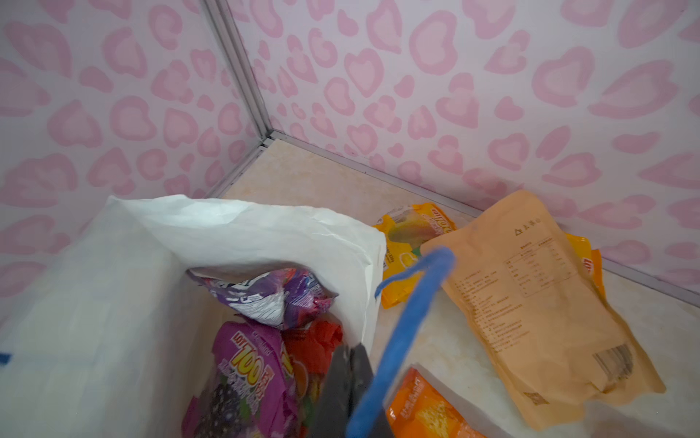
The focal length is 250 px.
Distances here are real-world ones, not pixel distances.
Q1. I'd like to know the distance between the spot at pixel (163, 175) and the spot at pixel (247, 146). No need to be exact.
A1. 216 mm

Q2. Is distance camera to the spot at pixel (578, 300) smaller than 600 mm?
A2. yes

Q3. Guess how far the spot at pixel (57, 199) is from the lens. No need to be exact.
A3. 379 mm

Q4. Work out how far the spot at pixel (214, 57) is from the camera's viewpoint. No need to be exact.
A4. 499 mm

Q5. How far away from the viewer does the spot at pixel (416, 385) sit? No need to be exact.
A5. 329 mm

